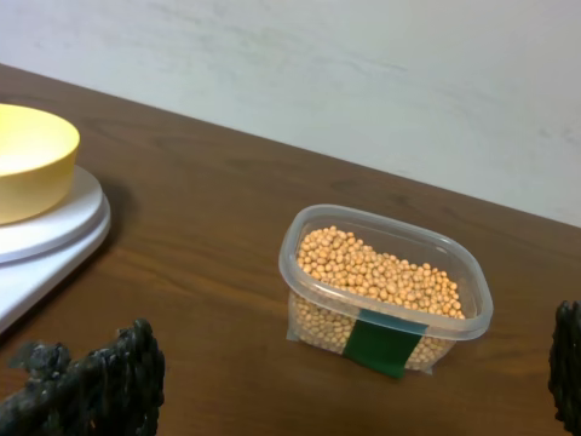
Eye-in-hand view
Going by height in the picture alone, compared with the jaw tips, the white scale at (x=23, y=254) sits higher.
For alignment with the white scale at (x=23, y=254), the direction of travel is left.
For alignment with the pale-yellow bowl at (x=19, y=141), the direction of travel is left.
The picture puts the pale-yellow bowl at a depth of 317 mm.
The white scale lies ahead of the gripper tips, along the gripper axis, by 154 mm.
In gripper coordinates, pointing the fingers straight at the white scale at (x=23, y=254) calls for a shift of 218 mm to the left and 61 mm down.
